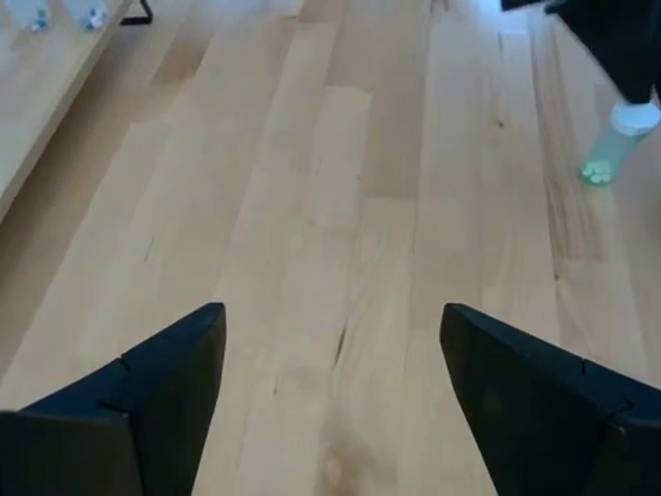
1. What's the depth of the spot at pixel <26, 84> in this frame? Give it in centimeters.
The spot at pixel <26, 84> has a depth from the camera of 40.6cm.
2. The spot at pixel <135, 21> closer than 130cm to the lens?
yes
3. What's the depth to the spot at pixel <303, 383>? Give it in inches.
Measured from the camera, the spot at pixel <303, 383> is 11.4in away.
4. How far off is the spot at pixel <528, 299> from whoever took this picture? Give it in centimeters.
From the viewpoint of this photo, the spot at pixel <528, 299> is 31.1cm away.
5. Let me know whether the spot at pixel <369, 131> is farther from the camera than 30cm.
yes
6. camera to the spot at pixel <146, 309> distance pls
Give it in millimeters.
The distance between the lens and the spot at pixel <146, 309> is 325mm.
